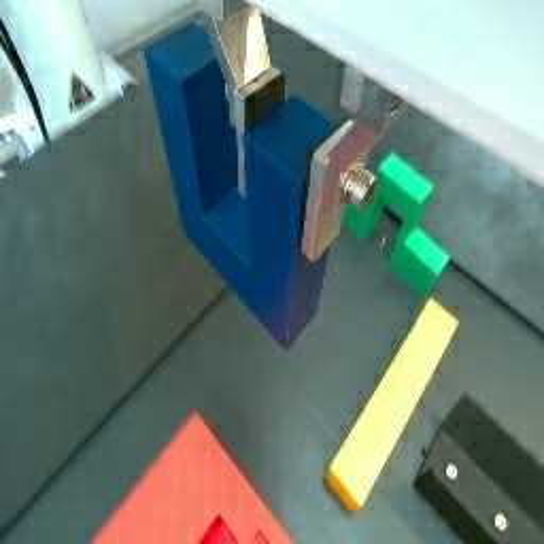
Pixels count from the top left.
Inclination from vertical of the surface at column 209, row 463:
89°
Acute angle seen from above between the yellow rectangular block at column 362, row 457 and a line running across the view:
47°
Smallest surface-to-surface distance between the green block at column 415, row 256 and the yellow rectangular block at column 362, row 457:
1.1 inches
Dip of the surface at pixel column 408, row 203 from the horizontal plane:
88°
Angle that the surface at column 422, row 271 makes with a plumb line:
1°
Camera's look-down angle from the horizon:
54°
